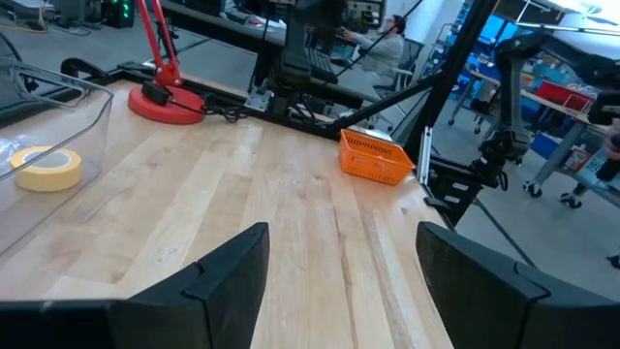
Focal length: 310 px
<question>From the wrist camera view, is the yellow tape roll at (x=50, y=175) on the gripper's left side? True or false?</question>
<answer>true</answer>
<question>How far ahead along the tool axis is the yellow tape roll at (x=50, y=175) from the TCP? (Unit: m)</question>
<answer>0.232</answer>
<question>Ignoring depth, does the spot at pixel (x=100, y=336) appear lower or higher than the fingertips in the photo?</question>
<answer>lower</answer>
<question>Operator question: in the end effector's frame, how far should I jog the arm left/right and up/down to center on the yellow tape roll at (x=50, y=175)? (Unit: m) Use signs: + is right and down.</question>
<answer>-0.306, 0.062</answer>
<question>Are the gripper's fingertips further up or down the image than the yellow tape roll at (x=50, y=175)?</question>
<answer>down</answer>
